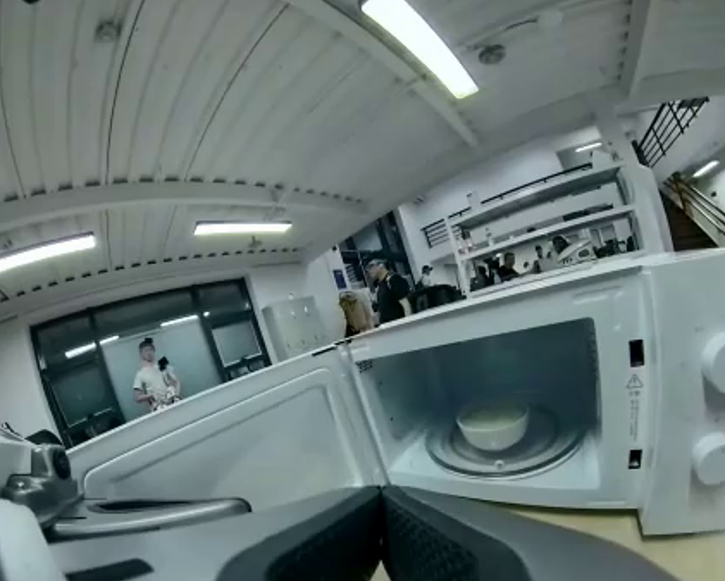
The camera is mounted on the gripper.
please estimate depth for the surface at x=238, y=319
4.42 m
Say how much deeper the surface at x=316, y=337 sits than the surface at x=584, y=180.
2.59 m
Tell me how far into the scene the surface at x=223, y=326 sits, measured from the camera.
4.20 m
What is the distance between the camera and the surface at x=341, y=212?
4.08 m
